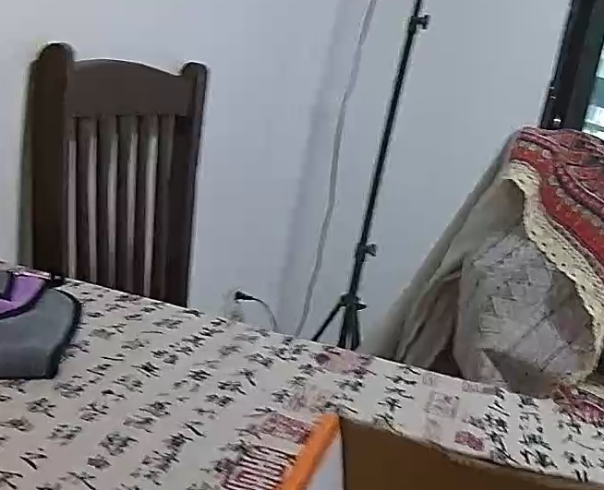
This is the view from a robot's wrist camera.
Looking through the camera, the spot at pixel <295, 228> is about 179.0 cm away.
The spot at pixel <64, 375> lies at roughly 46.3 cm from the camera.
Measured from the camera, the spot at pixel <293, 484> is 24.8 cm away.
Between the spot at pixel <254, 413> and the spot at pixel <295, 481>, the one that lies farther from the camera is the spot at pixel <254, 413>.
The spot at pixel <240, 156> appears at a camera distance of 141.7 cm.
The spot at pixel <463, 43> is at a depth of 162.8 cm.
